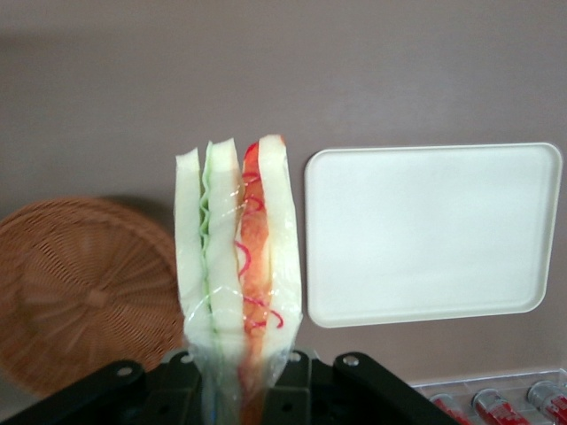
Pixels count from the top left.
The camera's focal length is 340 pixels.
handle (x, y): Not found.
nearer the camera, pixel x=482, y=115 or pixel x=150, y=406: Pixel x=150, y=406.
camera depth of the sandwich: 12.6 centimetres.
